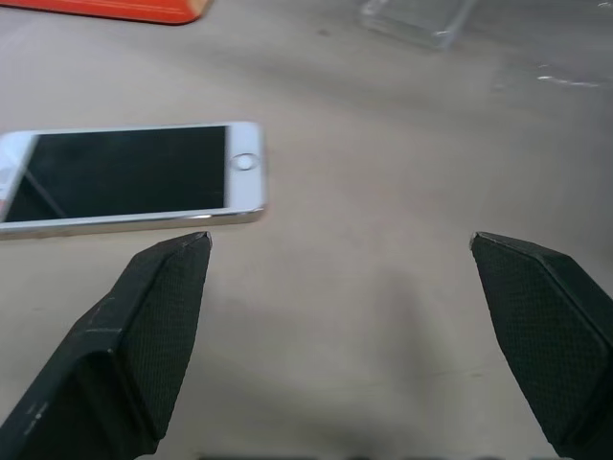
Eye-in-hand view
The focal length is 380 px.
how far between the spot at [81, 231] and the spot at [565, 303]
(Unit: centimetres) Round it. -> 16 cm
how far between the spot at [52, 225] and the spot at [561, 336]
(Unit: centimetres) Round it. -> 17 cm
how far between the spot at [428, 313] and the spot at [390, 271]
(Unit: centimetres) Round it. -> 2 cm
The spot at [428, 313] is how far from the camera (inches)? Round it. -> 5 in
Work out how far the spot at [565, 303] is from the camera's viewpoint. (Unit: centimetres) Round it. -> 7 cm
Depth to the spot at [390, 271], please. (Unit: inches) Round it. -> 5 in
